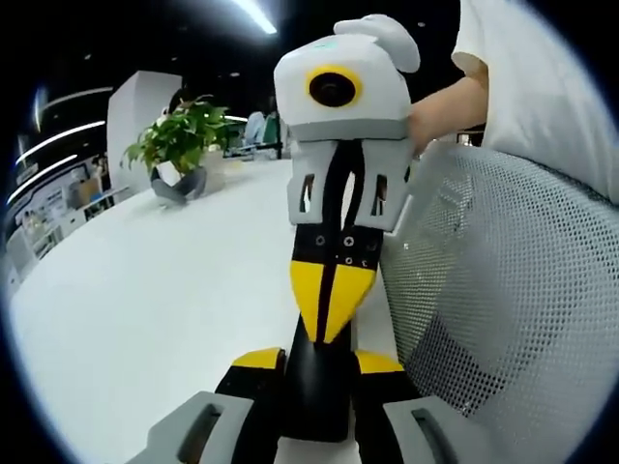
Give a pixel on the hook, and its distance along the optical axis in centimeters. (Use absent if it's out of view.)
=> absent
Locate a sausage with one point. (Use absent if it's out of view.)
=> absent
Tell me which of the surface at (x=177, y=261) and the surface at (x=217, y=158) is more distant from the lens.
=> surface at (x=217, y=158)
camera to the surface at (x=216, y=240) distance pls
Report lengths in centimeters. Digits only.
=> 26.9
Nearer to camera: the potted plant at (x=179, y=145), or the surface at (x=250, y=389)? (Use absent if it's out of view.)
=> surface at (x=250, y=389)
